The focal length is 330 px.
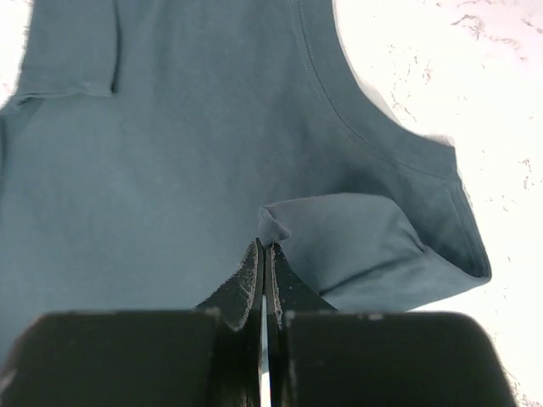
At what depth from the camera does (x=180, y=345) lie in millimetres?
32

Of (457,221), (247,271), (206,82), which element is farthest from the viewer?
(206,82)

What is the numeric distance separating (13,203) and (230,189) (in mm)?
276

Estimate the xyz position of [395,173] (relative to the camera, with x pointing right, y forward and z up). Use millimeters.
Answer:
(100, 262, 25)

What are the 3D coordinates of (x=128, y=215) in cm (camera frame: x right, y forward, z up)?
(-14.7, 34.4, -1.2)

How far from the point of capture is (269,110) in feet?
0.910

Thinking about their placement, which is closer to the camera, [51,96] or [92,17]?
[92,17]

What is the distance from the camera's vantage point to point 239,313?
75mm

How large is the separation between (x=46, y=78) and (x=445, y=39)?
1.185 feet

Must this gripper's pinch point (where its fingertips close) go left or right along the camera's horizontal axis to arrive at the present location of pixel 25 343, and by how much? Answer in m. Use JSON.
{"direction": "left", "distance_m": 0.023}

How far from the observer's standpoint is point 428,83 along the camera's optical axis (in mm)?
241

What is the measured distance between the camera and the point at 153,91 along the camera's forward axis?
0.301m

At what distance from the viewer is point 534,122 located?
0.755ft

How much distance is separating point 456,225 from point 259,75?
199 mm

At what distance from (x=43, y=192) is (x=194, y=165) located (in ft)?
0.639

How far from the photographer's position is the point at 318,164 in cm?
27.7

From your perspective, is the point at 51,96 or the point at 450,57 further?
the point at 51,96

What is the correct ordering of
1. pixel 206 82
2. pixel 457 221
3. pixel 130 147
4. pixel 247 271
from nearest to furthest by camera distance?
pixel 247 271 → pixel 457 221 → pixel 206 82 → pixel 130 147

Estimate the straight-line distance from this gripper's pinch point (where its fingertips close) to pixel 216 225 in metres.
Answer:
0.177

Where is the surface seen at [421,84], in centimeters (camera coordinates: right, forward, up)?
(11.2, 24.3, 8.9)

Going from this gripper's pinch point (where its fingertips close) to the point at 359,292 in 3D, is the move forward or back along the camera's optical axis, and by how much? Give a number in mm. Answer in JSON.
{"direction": "forward", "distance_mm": 109}

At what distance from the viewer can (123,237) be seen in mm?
354

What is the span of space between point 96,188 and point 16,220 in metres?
0.132

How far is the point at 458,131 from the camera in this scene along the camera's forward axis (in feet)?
0.800

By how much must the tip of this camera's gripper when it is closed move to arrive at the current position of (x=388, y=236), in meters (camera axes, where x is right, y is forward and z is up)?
(0.093, 0.107, -0.005)

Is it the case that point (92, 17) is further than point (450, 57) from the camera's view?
Yes

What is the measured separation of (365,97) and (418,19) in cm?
6.2
